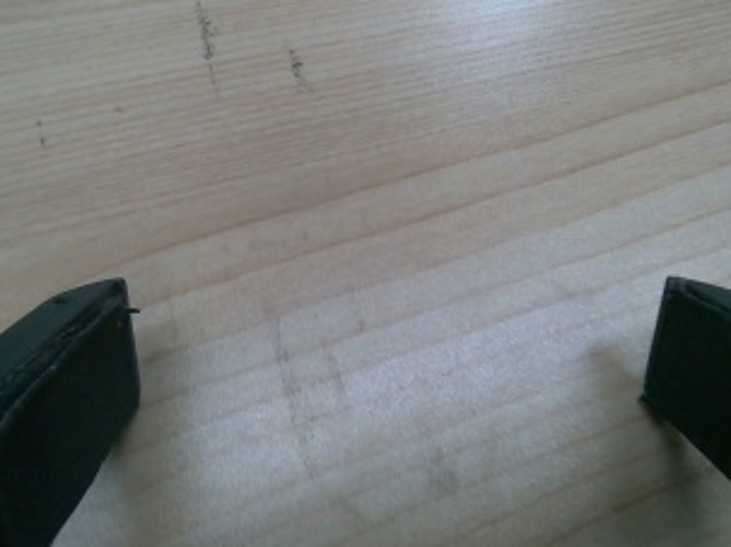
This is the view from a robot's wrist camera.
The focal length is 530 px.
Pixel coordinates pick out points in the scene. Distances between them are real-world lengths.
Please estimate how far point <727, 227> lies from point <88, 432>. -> 12.9 centimetres
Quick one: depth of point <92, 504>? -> 8.8 centimetres
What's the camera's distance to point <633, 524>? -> 9.1 centimetres
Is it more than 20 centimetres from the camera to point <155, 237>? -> no
